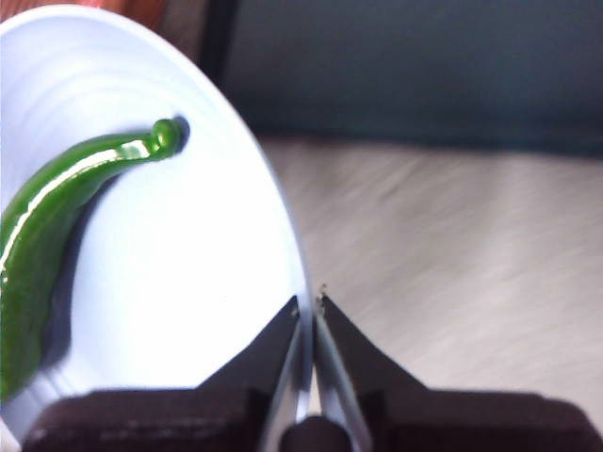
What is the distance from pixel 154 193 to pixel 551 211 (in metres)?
0.180

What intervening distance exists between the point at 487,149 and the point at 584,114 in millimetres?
43

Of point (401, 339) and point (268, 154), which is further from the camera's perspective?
point (268, 154)

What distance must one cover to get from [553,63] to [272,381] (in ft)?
0.669

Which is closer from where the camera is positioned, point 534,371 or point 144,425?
point 144,425

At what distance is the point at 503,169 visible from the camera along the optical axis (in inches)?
8.39

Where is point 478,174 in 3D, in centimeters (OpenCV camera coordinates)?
(8.7, -2.6, 21.8)

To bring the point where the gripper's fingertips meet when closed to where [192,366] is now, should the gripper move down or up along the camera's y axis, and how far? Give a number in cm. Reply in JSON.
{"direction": "down", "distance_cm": 2.8}

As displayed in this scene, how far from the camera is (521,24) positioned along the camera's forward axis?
21.1 cm

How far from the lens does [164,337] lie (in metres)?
0.176

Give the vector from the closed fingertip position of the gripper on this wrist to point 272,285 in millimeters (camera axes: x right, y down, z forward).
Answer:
(-14, -8, 26)

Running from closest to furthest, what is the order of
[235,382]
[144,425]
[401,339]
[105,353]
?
1. [144,425]
2. [235,382]
3. [105,353]
4. [401,339]

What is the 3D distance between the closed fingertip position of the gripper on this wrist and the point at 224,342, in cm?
5.4

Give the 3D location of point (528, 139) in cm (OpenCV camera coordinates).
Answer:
(10.6, -4.1, 20.6)

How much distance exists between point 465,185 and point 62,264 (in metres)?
0.197

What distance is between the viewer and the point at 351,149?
0.814ft

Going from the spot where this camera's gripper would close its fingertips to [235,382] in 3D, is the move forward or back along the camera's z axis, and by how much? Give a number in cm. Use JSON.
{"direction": "back", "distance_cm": 4.2}

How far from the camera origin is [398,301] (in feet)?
0.761

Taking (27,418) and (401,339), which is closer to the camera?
(27,418)

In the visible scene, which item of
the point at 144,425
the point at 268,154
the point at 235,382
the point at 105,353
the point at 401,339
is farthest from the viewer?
the point at 268,154

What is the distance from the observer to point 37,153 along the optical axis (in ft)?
0.582

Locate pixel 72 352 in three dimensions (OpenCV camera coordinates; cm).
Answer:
(-10.9, 5.9, 19.7)

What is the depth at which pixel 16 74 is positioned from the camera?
158mm

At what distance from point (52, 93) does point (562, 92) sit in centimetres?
22.2

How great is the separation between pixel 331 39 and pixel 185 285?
172 millimetres

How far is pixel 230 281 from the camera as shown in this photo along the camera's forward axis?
0.158 metres

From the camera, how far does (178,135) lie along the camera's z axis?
0.154 metres
